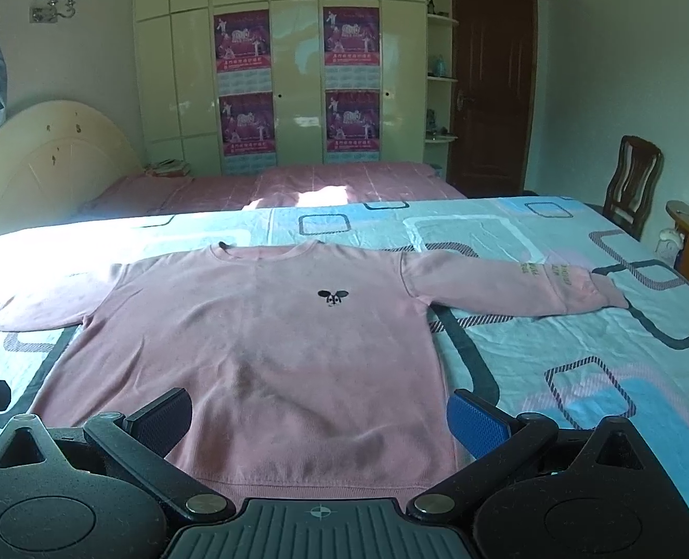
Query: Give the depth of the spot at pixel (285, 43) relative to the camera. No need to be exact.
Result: Approximately 2.3m
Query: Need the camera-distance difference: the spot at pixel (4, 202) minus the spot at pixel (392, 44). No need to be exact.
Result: Approximately -1.3m
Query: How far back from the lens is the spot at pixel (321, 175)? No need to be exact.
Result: Approximately 2.1m
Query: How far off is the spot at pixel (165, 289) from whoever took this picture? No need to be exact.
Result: Approximately 0.6m
